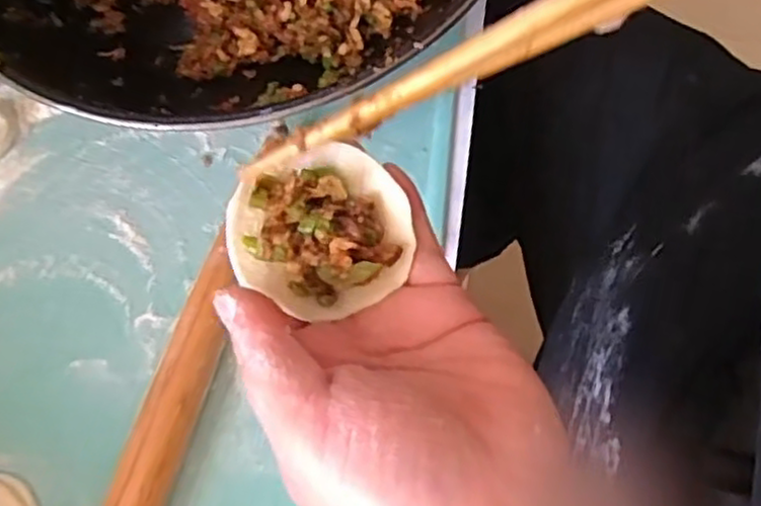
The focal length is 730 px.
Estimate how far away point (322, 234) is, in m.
0.227
